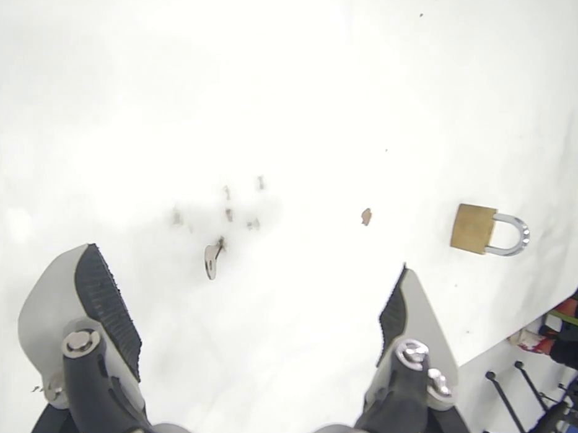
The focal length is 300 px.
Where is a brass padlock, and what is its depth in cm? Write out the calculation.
Location: (474, 222)
Edges: (487, 253), (496, 210)
Size in the image = sqrt((496 - 487)^2 + (253 - 210)^2) = 44 px
Real size ≈ 4.0 cm
Distance = focal length * real size / size in the image = 300 * 4.0 / 44 = 27.3 cm
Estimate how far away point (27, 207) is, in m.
0.140
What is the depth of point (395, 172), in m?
0.240
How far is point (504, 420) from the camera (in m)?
2.515
